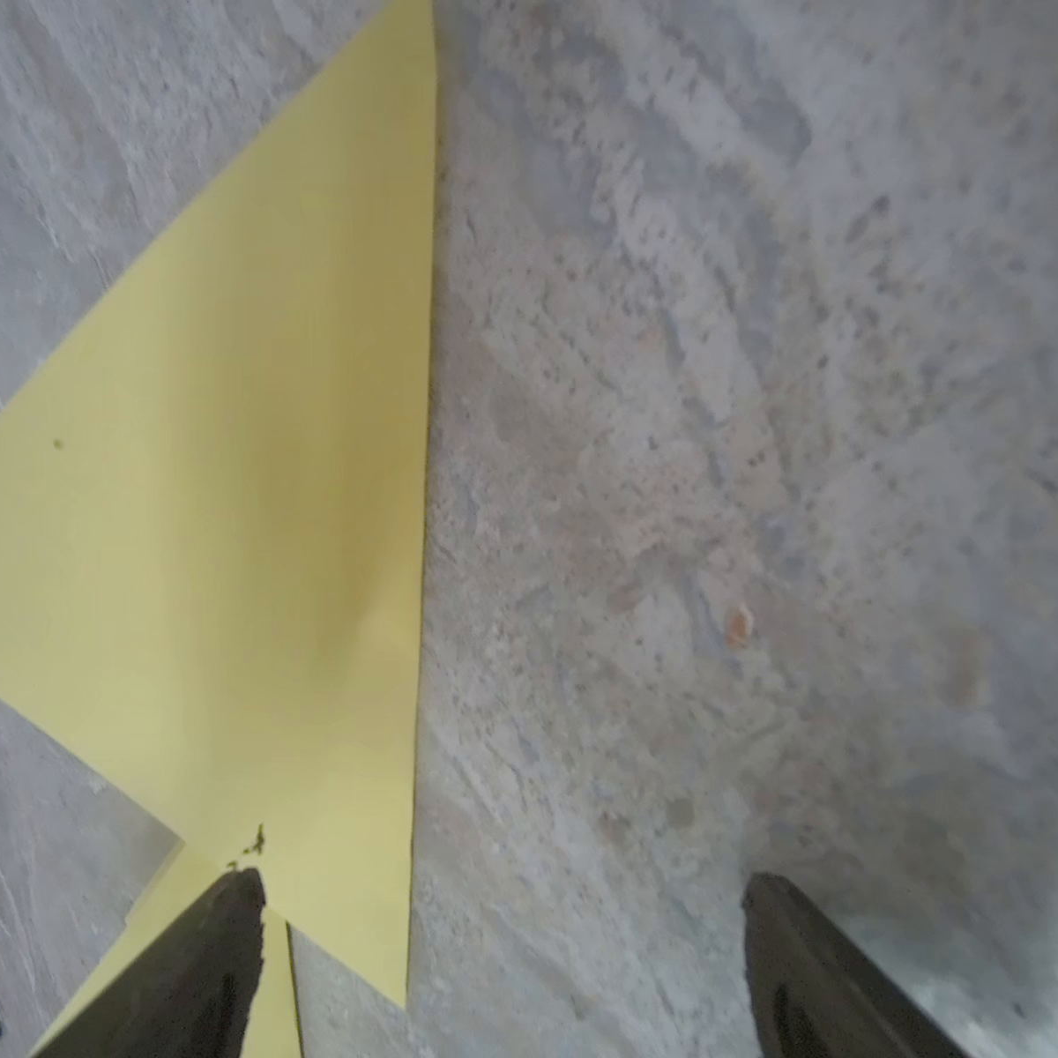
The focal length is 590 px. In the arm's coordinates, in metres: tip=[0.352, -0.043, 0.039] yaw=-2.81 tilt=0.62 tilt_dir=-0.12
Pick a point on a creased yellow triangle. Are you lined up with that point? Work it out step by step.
Creased yellow triangle: pixel (228, 458)
Spot straight below the gripper: (581, 804)
Error right in the picture ≈ -0.084 m
Error up in the picture ≈ 0.062 m
Picture right, in the arm's axes = (cos(yaw), sin(yaw)) = (cos(-2.81), sin(-2.81)) = (-0.946, -0.326)
Picture up, in the arm's axes = (-sin(yaw), cos(yaw)) = (0.326, -0.946)
Move = error right × picture right + error up × picture up = -0.084 × (-0.946, -0.326) + 0.062 × (0.326, -0.946) = (0.100, -0.031) m
Goal = tip + move = (0.352, -0.043) + (0.100, -0.031) = (0.452, -0.074) m
Distance to move = √(0.100² + (-0.031)²) = 0.105 m
Lined up (within 0.02 m)? 0.105 ≥ 0.02, so no
